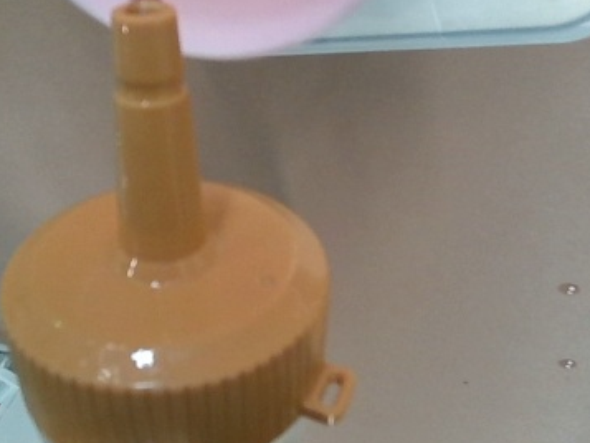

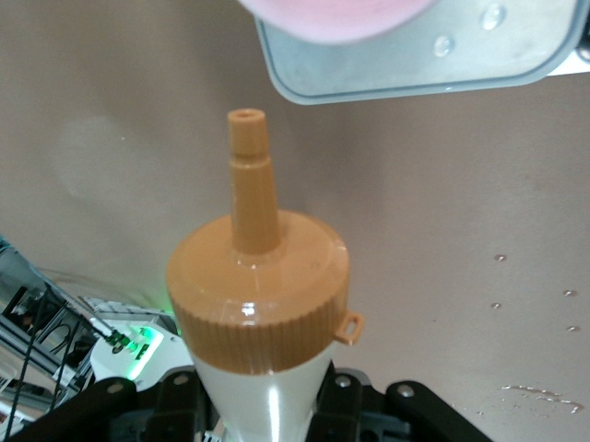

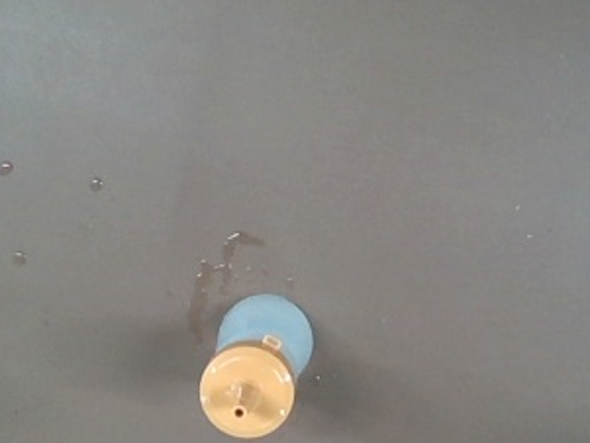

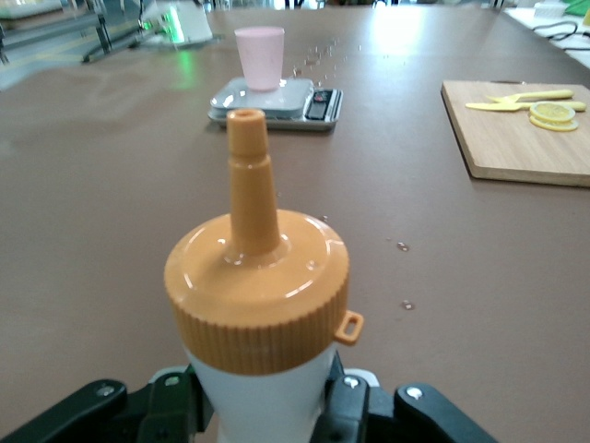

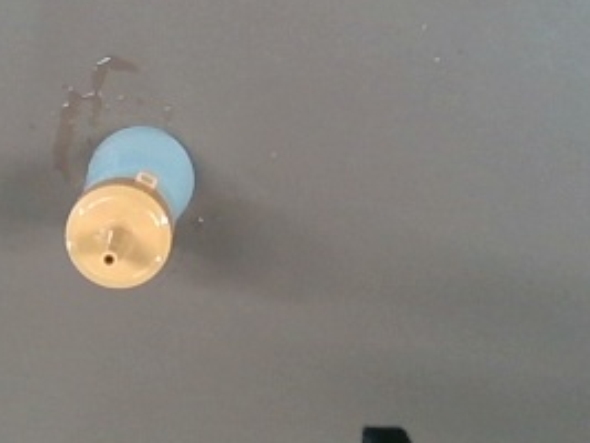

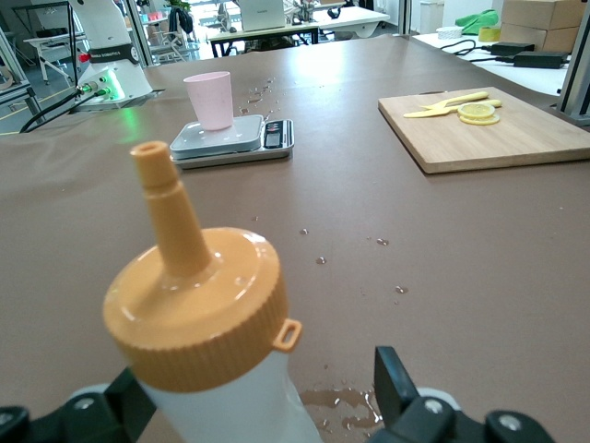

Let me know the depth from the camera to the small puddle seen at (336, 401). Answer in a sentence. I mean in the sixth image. It's 23.1cm away.
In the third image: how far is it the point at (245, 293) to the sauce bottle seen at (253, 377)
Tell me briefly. Roughly 16.4cm.
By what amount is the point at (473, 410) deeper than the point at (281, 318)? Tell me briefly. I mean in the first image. 35.2cm farther.
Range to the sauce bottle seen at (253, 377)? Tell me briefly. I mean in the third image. 41.3cm from the camera.
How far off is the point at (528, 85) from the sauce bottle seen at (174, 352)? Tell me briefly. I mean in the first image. Approximately 20.8cm.
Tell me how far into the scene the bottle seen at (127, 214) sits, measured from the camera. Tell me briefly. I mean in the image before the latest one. Around 41.5cm.
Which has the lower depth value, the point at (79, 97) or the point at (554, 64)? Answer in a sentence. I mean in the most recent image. The closer one is the point at (554, 64).
